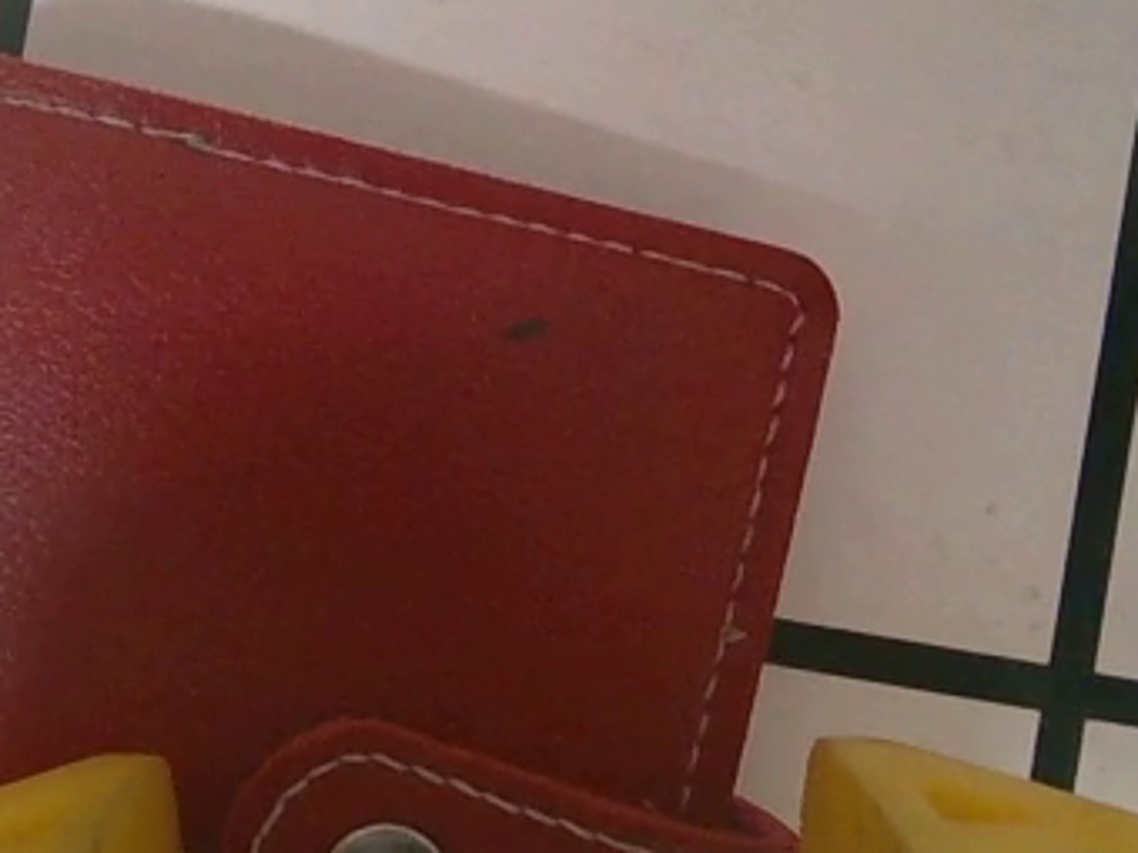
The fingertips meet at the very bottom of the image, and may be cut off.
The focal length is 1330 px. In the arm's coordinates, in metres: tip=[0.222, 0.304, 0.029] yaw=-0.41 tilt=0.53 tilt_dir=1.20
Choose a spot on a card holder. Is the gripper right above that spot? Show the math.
Card holder: at (326, 490)
Where the gripper would land: (486, 822)
Error right in the image ≈ -0.010 m
Error up in the image ≈ 0.024 m
Image right, in the arm's axes = (cos(yaw), sin(yaw)) = (cos(-0.41), sin(-0.41)) = (0.917, -0.399)
Image up, in the arm's axes = (-sin(yaw), cos(yaw)) = (0.399, 0.917)
Move = error right × image right + error up × image up = -0.010 × (0.917, -0.399) + 0.024 × (0.399, 0.917) = (0.000, 0.026) m
Goal = tip + move = (0.222, 0.304) + (0.000, 0.026) = (0.222, 0.330) m
Distance to move = √(0.000² + 0.026²) = 0.026 m
Lined up (within 0.02 m)? 0.026 ≥ 0.02, so no
